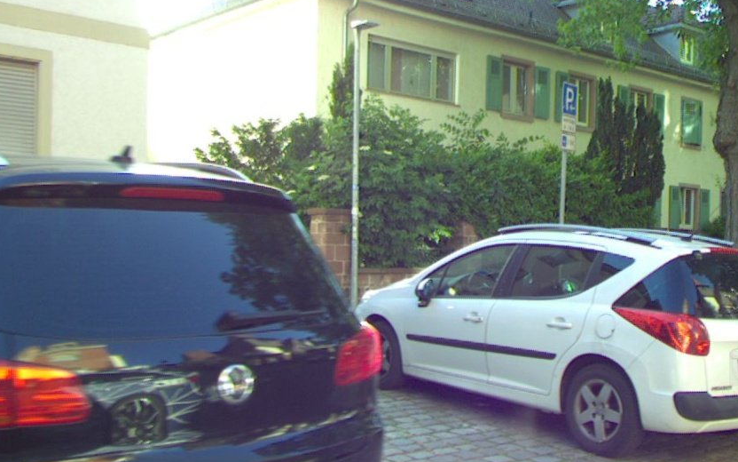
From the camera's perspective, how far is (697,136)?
28.6 meters

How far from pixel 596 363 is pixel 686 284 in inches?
31.8

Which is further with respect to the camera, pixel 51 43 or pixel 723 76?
pixel 723 76

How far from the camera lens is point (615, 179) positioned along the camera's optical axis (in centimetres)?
1972

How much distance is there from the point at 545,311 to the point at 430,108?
15.4 meters

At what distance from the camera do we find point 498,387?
674 centimetres

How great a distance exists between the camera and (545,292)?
21.1ft

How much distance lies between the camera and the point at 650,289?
5859mm

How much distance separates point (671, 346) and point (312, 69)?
14763 mm

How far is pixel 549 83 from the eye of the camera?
79.0ft

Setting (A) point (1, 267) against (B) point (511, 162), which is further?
(B) point (511, 162)

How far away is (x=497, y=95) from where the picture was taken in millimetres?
22859

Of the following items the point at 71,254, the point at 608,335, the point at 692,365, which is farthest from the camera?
the point at 608,335

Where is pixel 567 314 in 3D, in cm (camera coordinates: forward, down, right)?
(623, 58, 142)

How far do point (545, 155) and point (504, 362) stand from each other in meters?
13.0

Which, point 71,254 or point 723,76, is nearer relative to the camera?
point 71,254

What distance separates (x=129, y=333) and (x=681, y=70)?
2777 centimetres

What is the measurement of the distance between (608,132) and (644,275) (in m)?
15.3

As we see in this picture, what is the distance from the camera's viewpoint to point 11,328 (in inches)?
92.8

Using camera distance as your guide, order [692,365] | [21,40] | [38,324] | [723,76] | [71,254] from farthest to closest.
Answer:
[723,76] → [21,40] → [692,365] → [71,254] → [38,324]

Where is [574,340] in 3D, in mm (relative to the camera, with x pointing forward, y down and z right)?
(6133, 744, 1444)

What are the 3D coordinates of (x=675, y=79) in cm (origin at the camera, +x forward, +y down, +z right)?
(2814, -464, 983)

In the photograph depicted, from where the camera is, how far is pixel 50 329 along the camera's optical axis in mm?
2360
